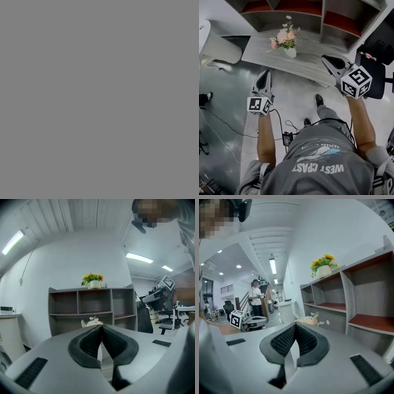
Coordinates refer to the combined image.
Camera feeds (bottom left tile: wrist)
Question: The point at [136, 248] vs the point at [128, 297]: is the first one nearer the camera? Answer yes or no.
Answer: no

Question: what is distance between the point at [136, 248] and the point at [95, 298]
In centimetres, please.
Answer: 234 cm

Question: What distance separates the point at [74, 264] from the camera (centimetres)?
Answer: 66 cm

